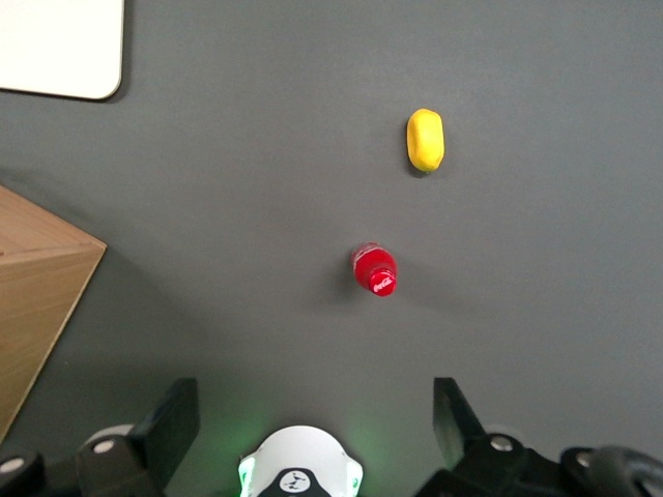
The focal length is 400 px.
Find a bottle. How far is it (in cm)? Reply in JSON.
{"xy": [374, 264], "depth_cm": 43.8}
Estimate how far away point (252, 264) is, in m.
0.587
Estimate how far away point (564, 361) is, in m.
0.617
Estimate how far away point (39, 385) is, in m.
0.601
